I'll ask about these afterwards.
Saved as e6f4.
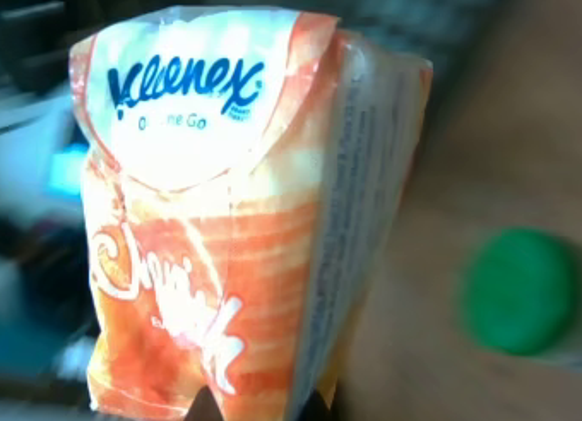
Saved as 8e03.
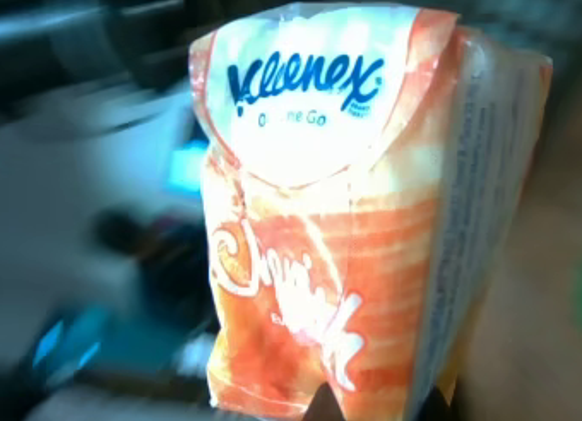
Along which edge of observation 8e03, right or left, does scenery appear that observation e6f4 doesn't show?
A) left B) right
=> A
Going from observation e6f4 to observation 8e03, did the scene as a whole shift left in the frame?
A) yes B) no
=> B
